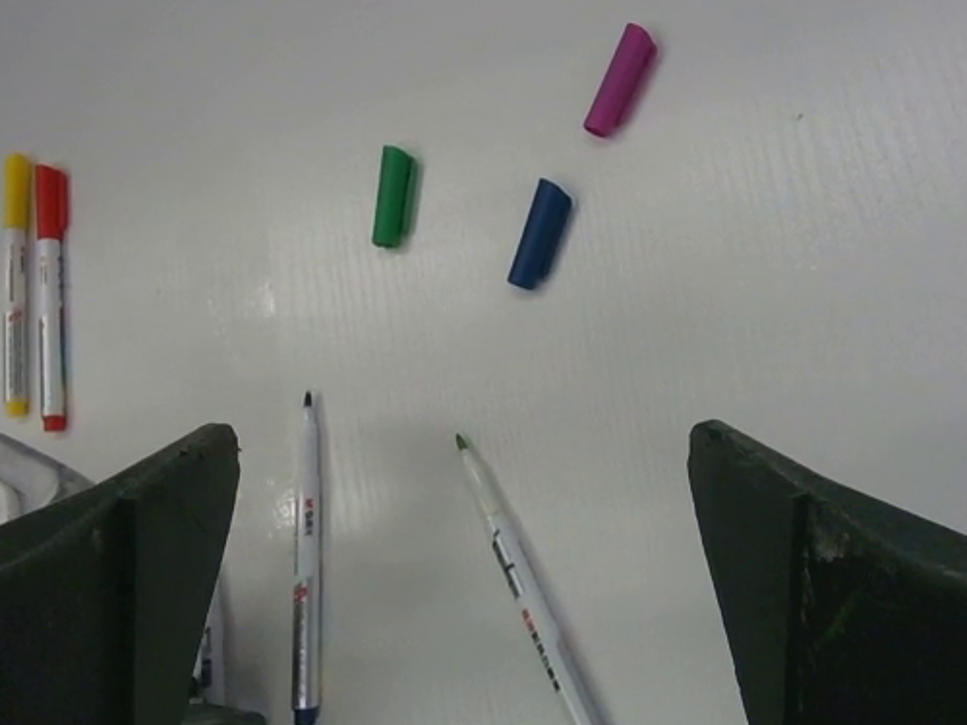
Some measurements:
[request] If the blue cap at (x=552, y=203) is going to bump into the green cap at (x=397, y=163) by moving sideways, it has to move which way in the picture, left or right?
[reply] left
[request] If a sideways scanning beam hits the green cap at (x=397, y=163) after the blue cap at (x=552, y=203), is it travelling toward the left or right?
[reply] left
